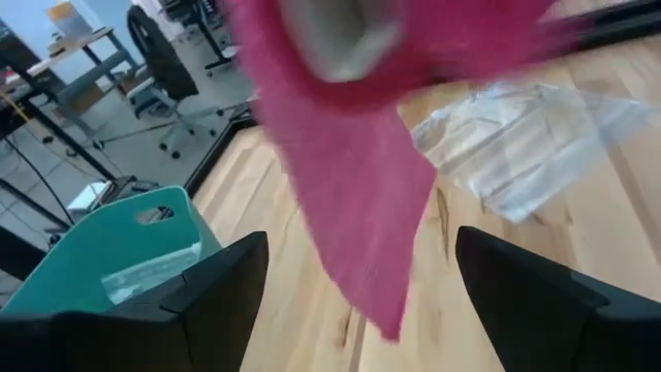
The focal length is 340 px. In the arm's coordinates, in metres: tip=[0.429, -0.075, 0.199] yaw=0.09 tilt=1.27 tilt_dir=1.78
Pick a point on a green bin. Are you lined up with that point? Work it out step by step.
Green bin: pixel (111, 242)
Where the gripper would land if lowered vertically: below the picture
Offset right in the picture ≈ -0.369 m
Offset up in the picture ≈ 0.224 m
Picture right, in the arm's axes = (cos(yaw), sin(yaw)) = (cos(0.09), sin(0.09)) = (0.996, 0.090)
Picture up, in the arm's axes = (-sin(yaw), cos(yaw)) = (-0.090, 0.996)
Move = offset right * picture right + offset up * picture up = -0.369 * (0.996, 0.090) + 0.224 * (-0.090, 0.996) = (-0.388, 0.190) m
Target = tip + move = (0.429, -0.075) + (-0.388, 0.190) = (0.041, 0.115) m
Length of the move = sqrt((-0.388)^2 + 0.190^2) = 0.432 m
Lined up (within 0.02 m)? 0.432 >= 0.02, so no
